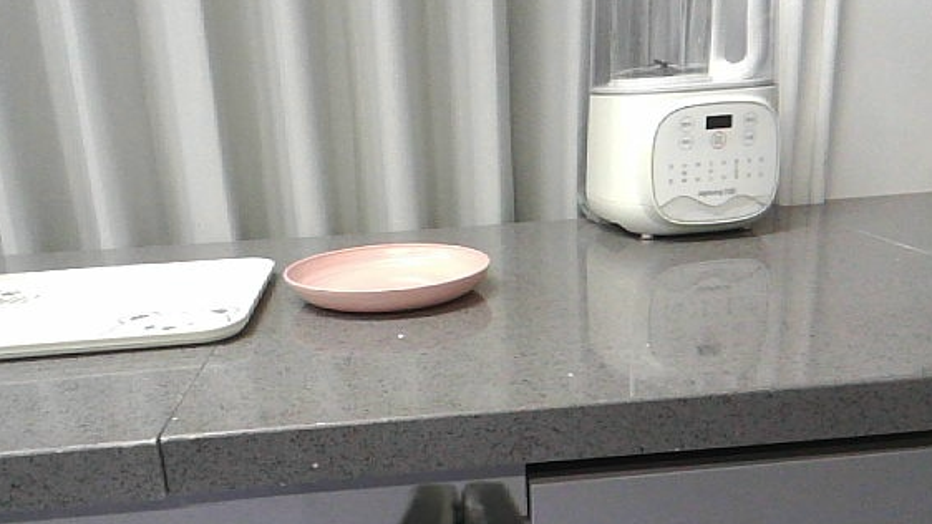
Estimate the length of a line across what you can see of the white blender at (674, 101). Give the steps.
Actual size ≈ 21.0 cm
Edges: (589, 101), (775, 101)
Apparent size = 775 − 589 = 186 px
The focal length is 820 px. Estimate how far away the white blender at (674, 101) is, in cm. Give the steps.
Depth = focal length × actual size / apparent size = 820 × 21.0 / 186 = 92.6 cm
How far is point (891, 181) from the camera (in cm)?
117.0
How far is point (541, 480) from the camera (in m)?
0.553
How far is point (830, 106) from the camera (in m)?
1.113
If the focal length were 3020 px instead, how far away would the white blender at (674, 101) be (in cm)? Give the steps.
Depth = focal length × actual size / apparent size = 3020 × 21.0 / 186 = 341.0 cm
